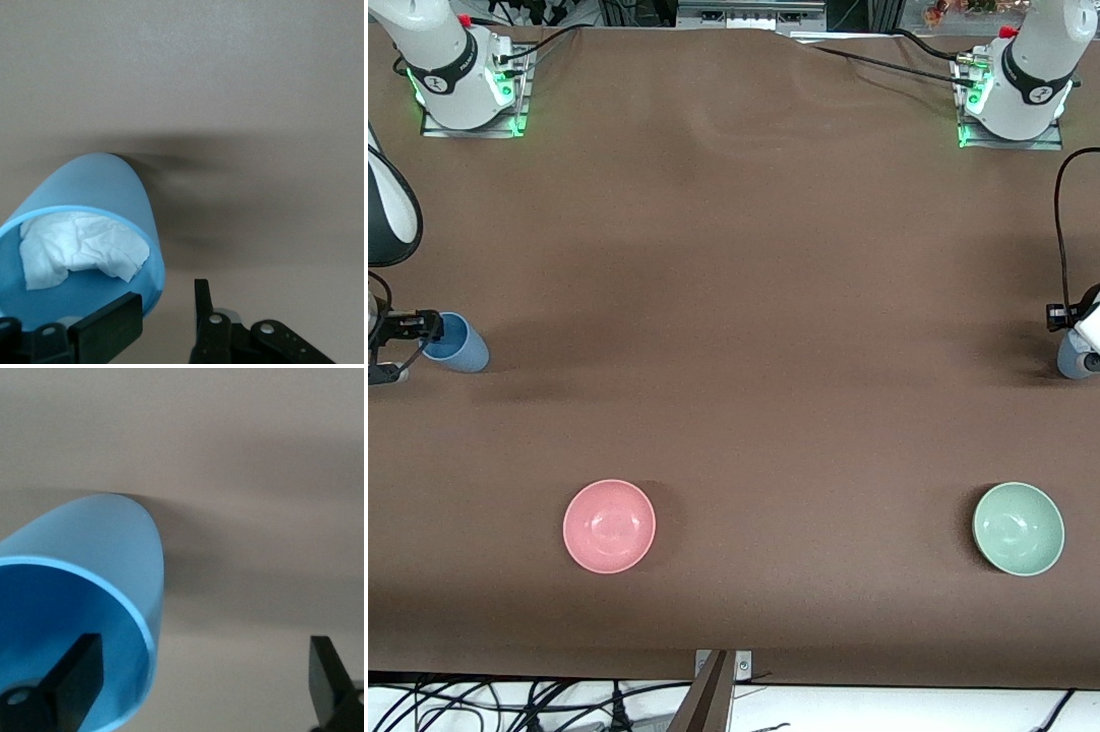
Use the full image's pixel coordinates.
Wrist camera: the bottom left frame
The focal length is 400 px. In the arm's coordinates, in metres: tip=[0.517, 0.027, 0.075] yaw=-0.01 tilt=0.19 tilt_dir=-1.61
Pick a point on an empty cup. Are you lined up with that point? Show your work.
Empty cup: pixel (57, 594)
Where the gripper would land: (216, 564)
Offset right in the image ≈ -0.080 m
Offset up in the image ≈ 0.001 m
Image right, in the arm's axes = (cos(yaw), sin(yaw)) = (cos(-0.01), sin(-0.01)) = (1.000, -0.010)
Image up, in the arm's axes = (-sin(yaw), cos(yaw)) = (0.010, 1.000)
Move = offset right × image right + offset up × image up = -0.080 × (1.000, -0.010) + 0.001 × (0.010, 1.000) = (-0.080, 0.002) m
Target = tip + move = (0.517, 0.027) + (-0.080, 0.002) = (0.437, 0.029) m
Distance to move = √((-0.080)² + 0.002²) = 0.080 m
Lined up (within 0.02 m)? 0.080 ≥ 0.02, so no
